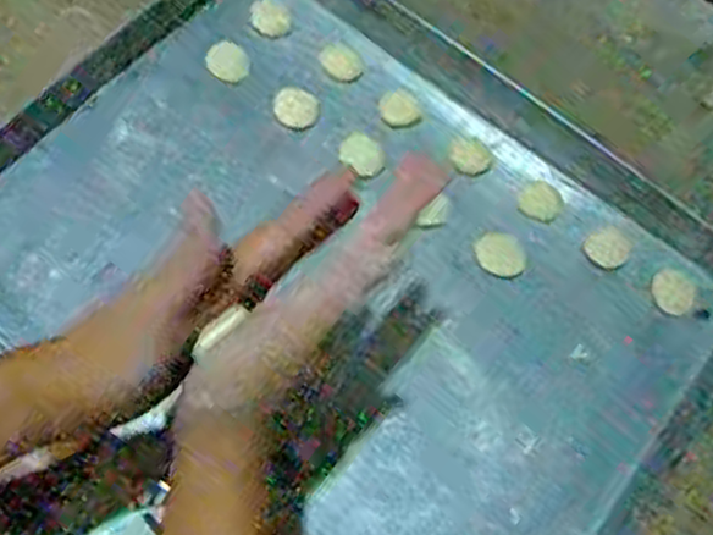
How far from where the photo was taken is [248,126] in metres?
0.764

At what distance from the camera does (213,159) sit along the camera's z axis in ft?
2.471

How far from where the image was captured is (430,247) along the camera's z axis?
0.723 m

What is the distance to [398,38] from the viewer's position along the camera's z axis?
80.4 centimetres

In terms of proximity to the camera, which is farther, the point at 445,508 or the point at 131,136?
the point at 131,136

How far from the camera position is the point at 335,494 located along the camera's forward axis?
25.67 inches

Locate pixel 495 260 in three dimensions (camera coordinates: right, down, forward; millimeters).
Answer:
(106, -5, 727)

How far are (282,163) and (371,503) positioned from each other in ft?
0.917

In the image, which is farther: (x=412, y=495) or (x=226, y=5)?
(x=226, y=5)

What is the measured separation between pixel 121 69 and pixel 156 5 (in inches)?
2.40

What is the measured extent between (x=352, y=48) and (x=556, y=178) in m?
0.201

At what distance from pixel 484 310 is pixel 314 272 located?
13.1 centimetres

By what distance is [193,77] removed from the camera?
0.764 m

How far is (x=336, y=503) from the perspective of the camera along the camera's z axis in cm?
65.0

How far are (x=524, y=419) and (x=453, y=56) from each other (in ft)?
1.051

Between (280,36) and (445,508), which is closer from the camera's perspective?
(445,508)

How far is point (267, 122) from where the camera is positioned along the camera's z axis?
766mm

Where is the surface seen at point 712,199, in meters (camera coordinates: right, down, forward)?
(0.283, -0.053, 0.771)

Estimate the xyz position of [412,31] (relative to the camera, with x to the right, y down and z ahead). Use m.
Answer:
(0.046, -0.199, 0.805)

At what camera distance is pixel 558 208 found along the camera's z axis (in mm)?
768

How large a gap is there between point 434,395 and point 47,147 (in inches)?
13.83
